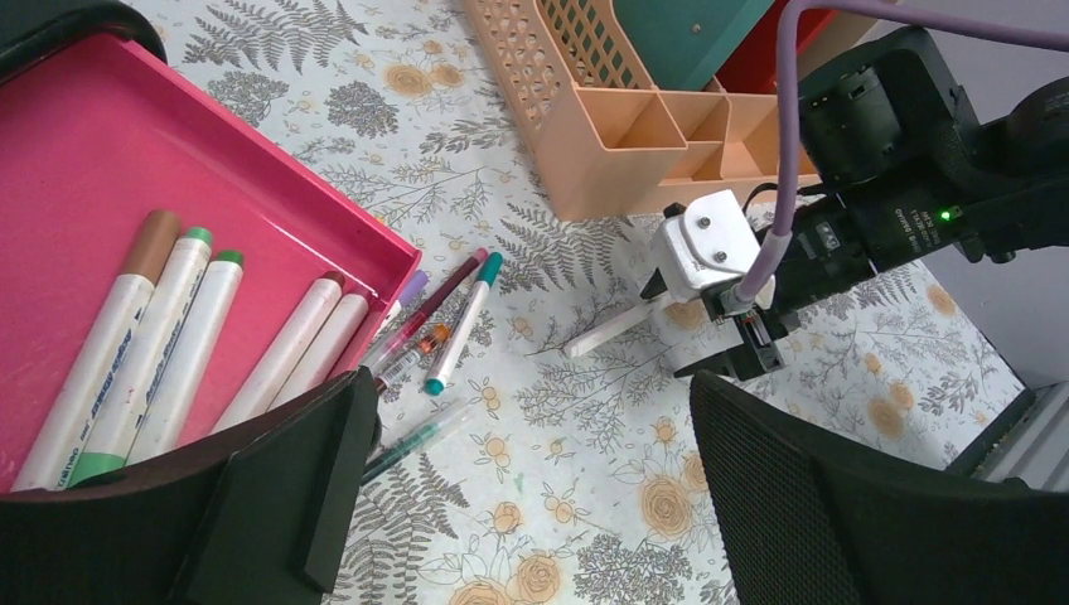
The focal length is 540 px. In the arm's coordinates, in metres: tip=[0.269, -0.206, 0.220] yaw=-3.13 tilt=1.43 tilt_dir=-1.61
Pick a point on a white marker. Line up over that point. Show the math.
White marker: pixel (165, 419)
Going straight down, the gripper lands at: (409, 513)
Error right in the image ≈ -0.107 m
Error up in the image ≈ 0.004 m
Image right, in the arm's axes = (cos(yaw), sin(yaw)) = (cos(-3.13), sin(-3.13)) = (-1.000, -0.012)
Image up, in the arm's axes = (-sin(yaw), cos(yaw)) = (0.012, -1.000)
Move = error right × image right + error up × image up = -0.107 × (-1.000, -0.012) + 0.004 × (0.012, -1.000) = (0.107, -0.003) m
New position = tip + move = (0.269, -0.206) + (0.107, -0.003) = (0.376, -0.209) m
Length of the move = √(0.107² + (-0.003)²) = 0.107 m
Lined up already (within 0.02 m)? 0.107 ≥ 0.02, so no
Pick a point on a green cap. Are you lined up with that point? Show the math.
Green cap: pixel (488, 274)
Going straight down, the gripper lands at: (409, 513)
Error right in the image ≈ 0.035 m
Error up in the image ≈ 0.170 m
Image right, in the arm's axes = (cos(yaw), sin(yaw)) = (cos(-3.13), sin(-3.13)) = (-1.000, -0.012)
Image up, in the arm's axes = (-sin(yaw), cos(yaw)) = (0.012, -1.000)
Move = error right × image right + error up × image up = 0.035 × (-1.000, -0.012) + 0.170 × (0.012, -1.000) = (-0.033, -0.170) m
New position = tip + move = (0.269, -0.206) + (-0.033, -0.170) = (0.236, -0.376) m
Length of the move = √((-0.033)² + (-0.170)²) = 0.173 m
Lined up (within 0.02 m)? 0.173 ≥ 0.02, so no
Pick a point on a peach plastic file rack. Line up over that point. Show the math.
Peach plastic file rack: pixel (584, 116)
Going straight down, the gripper lands at: (409, 513)
Error right in the image ≈ 0.081 m
Error up in the image ≈ 0.274 m
Image right, in the arm's axes = (cos(yaw), sin(yaw)) = (cos(-3.13), sin(-3.13)) = (-1.000, -0.012)
Image up, in the arm's axes = (-sin(yaw), cos(yaw)) = (0.012, -1.000)
Move = error right × image right + error up × image up = 0.081 × (-1.000, -0.012) + 0.274 × (0.012, -1.000) = (-0.078, -0.275) m
New position = tip + move = (0.269, -0.206) + (-0.078, -0.275) = (0.191, -0.481) m
Length of the move = √((-0.078)² + (-0.275)²) = 0.286 m
Lined up already (within 0.02 m)? 0.286 ≥ 0.02, so no
